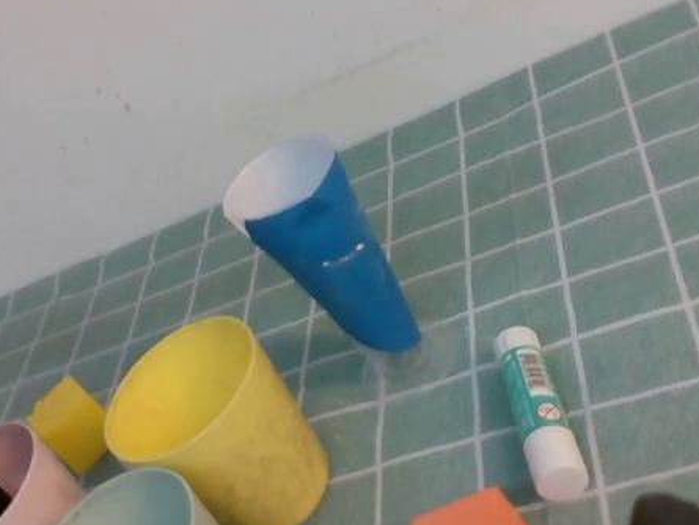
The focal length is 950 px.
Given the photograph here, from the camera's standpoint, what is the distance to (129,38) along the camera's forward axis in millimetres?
567

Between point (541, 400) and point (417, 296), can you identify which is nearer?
point (541, 400)

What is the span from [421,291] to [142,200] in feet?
0.82

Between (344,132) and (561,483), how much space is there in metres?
0.32

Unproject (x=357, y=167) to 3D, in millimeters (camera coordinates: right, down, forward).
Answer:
(5, -59, 590)

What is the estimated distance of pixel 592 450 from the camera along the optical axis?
36.6cm

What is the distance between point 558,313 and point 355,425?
104 millimetres

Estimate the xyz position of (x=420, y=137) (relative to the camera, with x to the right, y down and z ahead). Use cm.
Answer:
(4.3, -7.6, 57.9)

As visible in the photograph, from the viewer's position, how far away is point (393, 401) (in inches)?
17.10

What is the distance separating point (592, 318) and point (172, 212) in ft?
1.10

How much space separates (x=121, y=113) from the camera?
0.60 meters

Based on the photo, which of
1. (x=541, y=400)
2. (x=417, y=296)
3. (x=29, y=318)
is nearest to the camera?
(x=541, y=400)

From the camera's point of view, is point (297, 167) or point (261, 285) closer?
point (297, 167)

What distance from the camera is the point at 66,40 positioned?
570 mm

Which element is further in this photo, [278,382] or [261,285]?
[261,285]

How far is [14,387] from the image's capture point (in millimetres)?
606

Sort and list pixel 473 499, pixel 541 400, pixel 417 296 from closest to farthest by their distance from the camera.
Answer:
pixel 473 499 < pixel 541 400 < pixel 417 296

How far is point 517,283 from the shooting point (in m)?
0.45

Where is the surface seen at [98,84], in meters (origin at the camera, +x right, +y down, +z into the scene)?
(-0.156, -0.111, 0.588)

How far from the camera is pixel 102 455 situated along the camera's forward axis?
0.51 meters

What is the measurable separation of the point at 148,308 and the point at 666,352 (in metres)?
0.33

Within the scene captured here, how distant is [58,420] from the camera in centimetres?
49.7

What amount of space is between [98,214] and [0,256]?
0.290 feet
